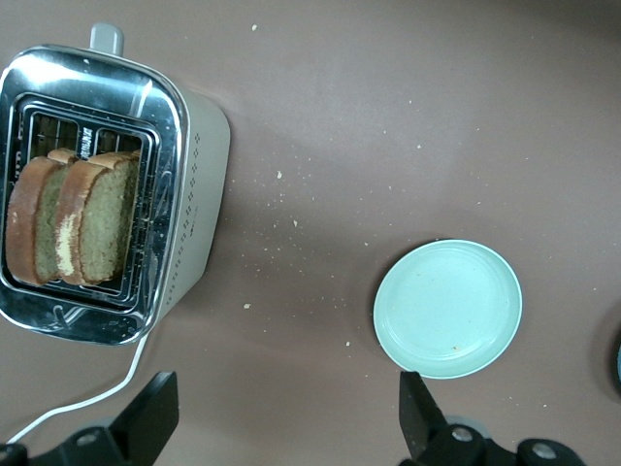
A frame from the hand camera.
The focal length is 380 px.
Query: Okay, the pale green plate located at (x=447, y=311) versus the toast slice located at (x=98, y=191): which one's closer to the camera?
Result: toast slice
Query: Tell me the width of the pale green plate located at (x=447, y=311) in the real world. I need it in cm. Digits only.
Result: 19.9
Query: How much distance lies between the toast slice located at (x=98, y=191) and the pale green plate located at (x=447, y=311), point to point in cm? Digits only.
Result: 44.1
